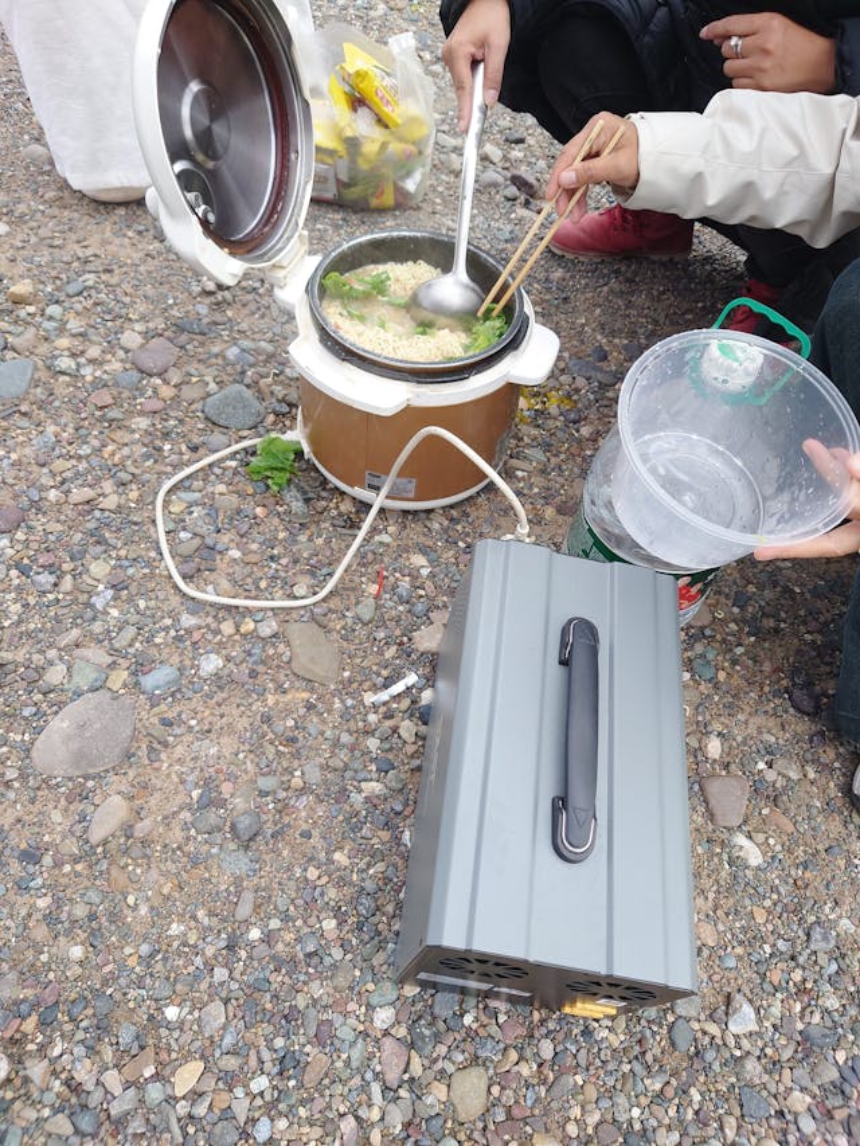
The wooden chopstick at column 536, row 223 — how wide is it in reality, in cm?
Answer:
0.6 cm
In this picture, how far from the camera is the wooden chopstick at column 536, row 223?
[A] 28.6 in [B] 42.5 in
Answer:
B
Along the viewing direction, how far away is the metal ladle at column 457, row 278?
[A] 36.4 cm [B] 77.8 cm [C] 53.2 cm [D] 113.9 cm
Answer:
D
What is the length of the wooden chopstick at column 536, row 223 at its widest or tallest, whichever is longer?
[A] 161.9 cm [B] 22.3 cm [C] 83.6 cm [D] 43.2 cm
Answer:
B
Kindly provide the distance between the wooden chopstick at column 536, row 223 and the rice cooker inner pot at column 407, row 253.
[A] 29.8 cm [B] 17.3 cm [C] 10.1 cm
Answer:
B
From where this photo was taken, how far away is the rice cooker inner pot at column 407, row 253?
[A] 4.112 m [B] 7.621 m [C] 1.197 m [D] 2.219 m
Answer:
C
